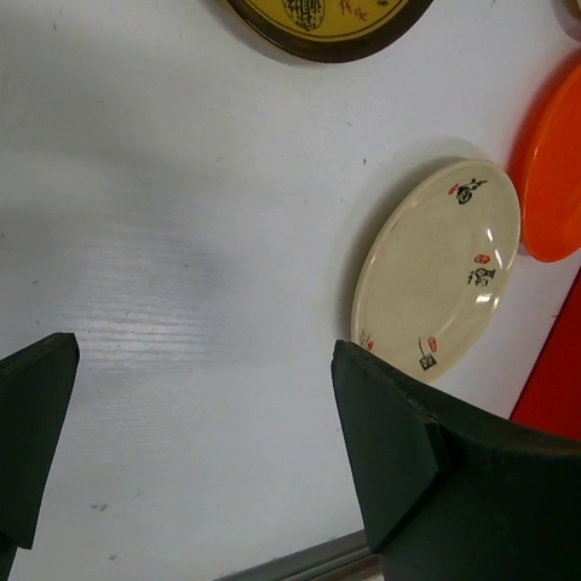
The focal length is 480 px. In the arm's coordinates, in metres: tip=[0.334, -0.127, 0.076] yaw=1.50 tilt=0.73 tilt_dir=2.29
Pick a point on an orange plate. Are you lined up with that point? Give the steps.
Orange plate: at (561, 166)
Spot straight below the gripper: (125, 284)
Offset right in the image ≈ 0.324 m
Offset up in the image ≈ 0.030 m
Image right, in the arm's axes = (cos(yaw), sin(yaw)) = (cos(1.50), sin(1.50)) = (0.071, 0.997)
Image up, in the arm's axes = (-sin(yaw), cos(yaw)) = (-0.997, 0.071)
Move = offset right · image right + offset up · image up = 0.324 · (0.071, 0.997) + 0.030 · (-0.997, 0.071) = (-0.007, 0.325) m
New position = tip + move = (0.334, -0.127) + (-0.007, 0.325) = (0.327, 0.198) m
Length of the move = √((-0.007)² + 0.325²) = 0.325 m
Lined up (within 0.02 m)? 0.325 ≥ 0.02, so no
